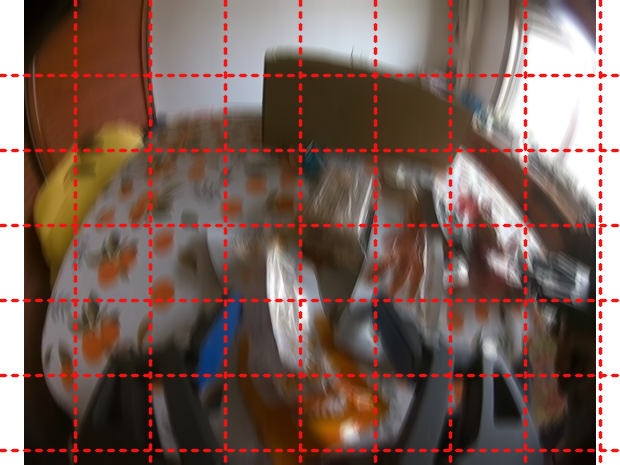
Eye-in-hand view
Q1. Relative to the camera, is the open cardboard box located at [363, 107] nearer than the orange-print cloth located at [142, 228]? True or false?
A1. False

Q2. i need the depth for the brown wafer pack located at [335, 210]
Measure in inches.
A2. Approximately 5.8 inches

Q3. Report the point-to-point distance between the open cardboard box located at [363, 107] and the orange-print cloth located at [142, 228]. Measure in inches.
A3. Approximately 10.4 inches

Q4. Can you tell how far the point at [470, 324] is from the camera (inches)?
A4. Approximately 5.2 inches

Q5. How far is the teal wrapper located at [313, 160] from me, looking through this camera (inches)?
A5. Approximately 8.7 inches

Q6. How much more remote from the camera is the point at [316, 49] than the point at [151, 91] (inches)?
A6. Approximately 26.7 inches

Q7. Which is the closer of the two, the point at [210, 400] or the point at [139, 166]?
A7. The point at [210, 400]

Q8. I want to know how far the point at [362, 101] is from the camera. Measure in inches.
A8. Approximately 8.4 inches

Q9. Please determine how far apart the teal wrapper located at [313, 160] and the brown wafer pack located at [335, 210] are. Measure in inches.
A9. Approximately 3.8 inches

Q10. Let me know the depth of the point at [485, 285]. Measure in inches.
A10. Approximately 6.3 inches

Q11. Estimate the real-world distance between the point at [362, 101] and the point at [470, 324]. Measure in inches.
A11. Approximately 9.9 inches

